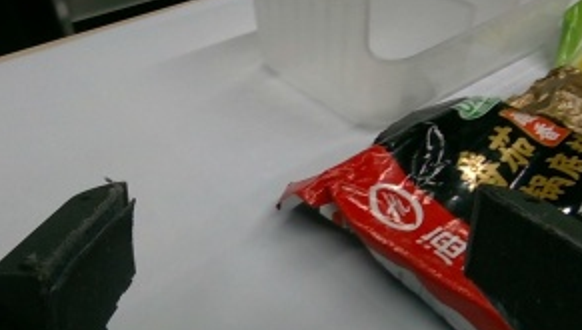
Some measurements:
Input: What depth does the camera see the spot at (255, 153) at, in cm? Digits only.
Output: 26.2
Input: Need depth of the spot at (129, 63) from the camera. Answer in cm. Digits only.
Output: 34.8
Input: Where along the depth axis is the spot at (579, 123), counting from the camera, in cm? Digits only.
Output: 24.6
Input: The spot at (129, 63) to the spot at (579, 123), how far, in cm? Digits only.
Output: 31.2
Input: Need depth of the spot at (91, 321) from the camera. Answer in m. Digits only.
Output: 0.070
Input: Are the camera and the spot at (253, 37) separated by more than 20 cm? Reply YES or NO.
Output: YES.
